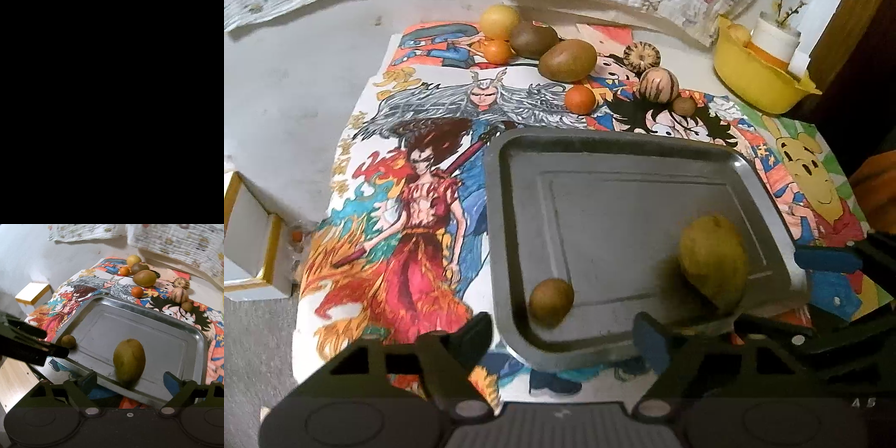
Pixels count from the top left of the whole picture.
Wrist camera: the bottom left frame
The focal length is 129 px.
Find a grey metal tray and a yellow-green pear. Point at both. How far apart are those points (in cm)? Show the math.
Grey metal tray: pixel (163, 320), depth ≈ 29.3 cm
Yellow-green pear: pixel (129, 360), depth ≈ 18.5 cm
Gap across the image ≈ 11.2 cm
Depth gap = 29.3 − 18.5 = 10.8 cm
Total distance = √(gap across the image² + depth gap²) = √(11.2² + 10.8²) = 15.6 cm
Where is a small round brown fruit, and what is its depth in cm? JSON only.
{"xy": [68, 341], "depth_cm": 22.8}
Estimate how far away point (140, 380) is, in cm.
21.7
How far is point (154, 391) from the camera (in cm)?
20.7
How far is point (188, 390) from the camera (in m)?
0.076
